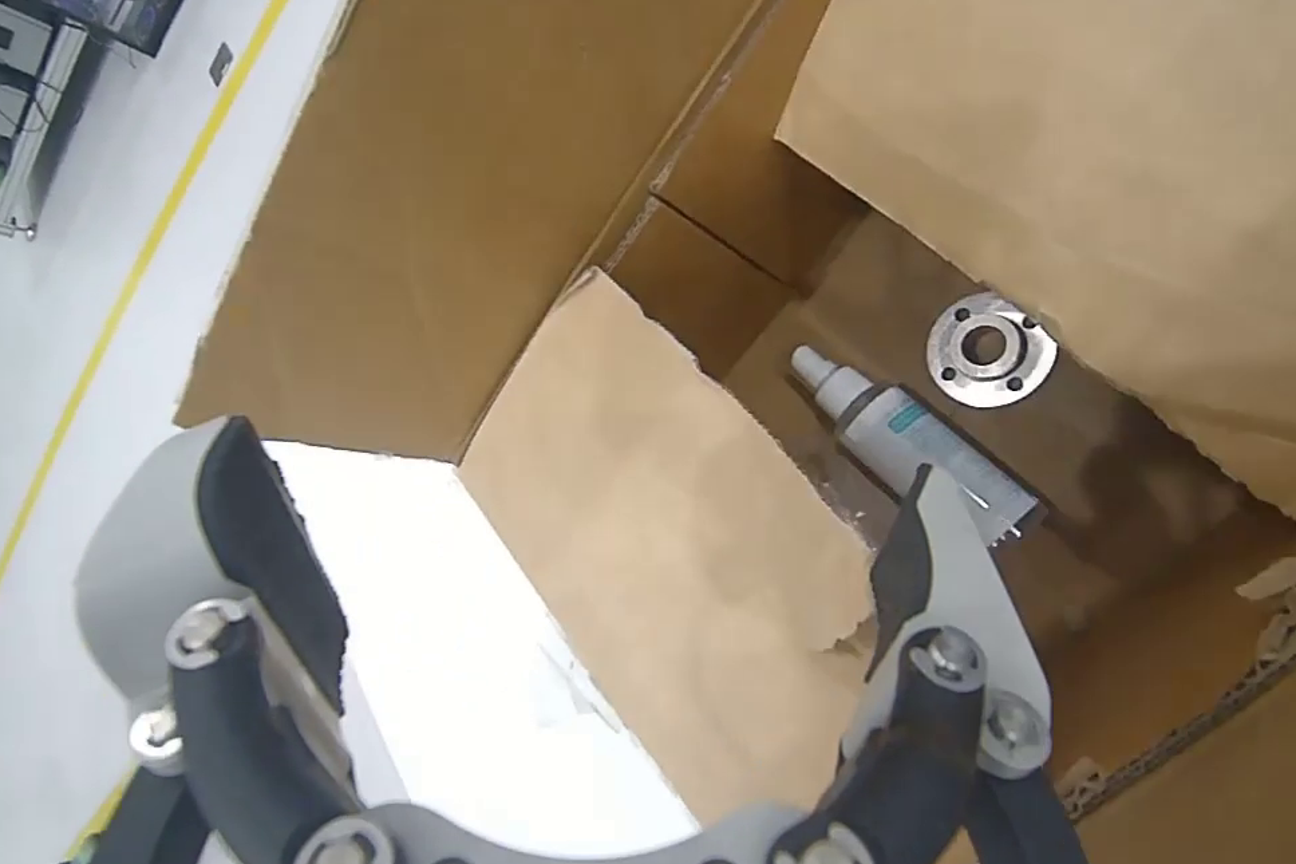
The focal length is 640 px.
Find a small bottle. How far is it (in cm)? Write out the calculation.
Position in the image: (885, 426)
Opposite edges: (792, 354), (1012, 534)
Apparent span = √((1012 - 792)² + (534 - 354)²) = 284 px
True span ≈ 14.3 cm
Distance from the camera = focal length · true span / apparent span = 640 · 14.3 / 284 = 32.2 cm
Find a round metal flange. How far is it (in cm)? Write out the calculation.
Position in the image: (986, 352)
Opposite edges: (940, 316), (1033, 390)
Apparent span = √((1033 - 940)² + (390 - 316)²) = 119 px
True span ≈ 5.8 cm
Distance from the camera = focal length · true span / apparent span = 640 · 5.8 / 119 = 31.2 cm
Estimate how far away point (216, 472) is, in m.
0.09
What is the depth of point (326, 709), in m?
0.09
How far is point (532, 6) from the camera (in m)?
0.18
